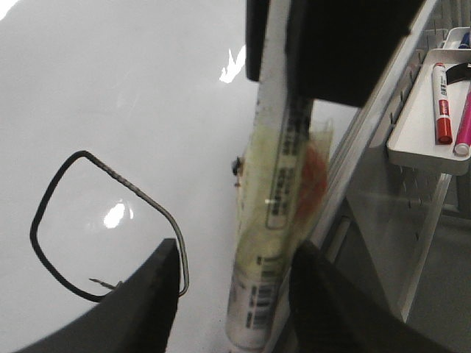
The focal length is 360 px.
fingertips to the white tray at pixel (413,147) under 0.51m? yes
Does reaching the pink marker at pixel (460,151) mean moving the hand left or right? right
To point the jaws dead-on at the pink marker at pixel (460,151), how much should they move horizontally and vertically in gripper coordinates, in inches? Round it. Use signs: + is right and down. (10, 2)
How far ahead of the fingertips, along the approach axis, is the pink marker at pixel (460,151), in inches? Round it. 11
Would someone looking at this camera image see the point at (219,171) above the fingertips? yes
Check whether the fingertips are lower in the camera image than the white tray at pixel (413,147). yes
